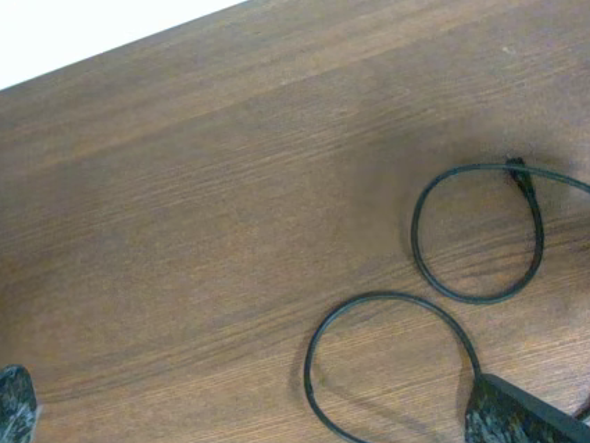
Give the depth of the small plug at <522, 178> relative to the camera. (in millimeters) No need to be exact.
420 mm
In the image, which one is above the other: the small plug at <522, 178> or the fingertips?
The small plug at <522, 178>
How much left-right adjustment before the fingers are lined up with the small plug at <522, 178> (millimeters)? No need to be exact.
Right 247 mm
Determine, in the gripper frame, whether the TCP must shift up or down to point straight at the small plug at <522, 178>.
Down
